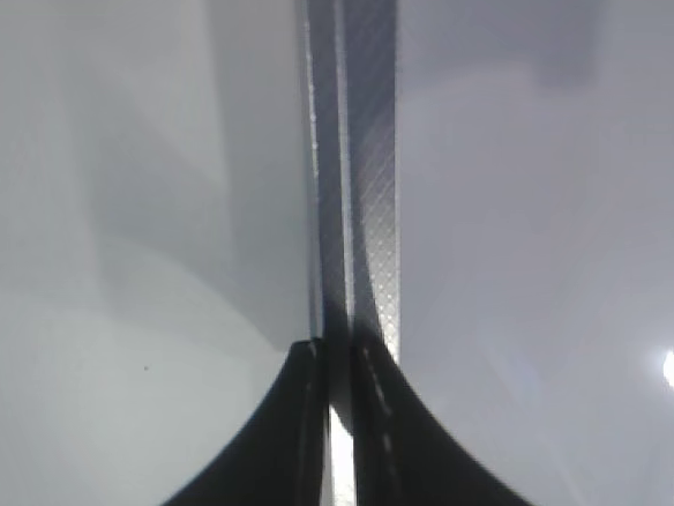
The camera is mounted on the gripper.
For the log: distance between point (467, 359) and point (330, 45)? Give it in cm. 8.2 centimeters
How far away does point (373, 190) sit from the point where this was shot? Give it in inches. 4.8 inches
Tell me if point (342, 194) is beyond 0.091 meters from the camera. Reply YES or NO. YES
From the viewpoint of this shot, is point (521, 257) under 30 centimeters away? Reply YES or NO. YES
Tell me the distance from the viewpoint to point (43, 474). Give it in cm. 14.6 centimeters
